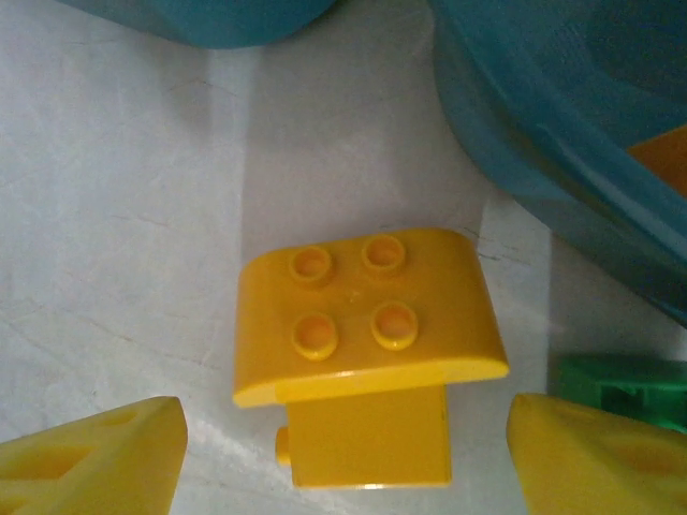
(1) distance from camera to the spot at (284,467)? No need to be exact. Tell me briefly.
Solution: Somewhere near 12cm.
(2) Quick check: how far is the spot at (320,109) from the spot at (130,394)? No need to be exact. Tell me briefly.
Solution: Looks like 10cm.
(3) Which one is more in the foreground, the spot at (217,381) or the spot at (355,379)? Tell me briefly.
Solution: The closer one is the spot at (355,379).
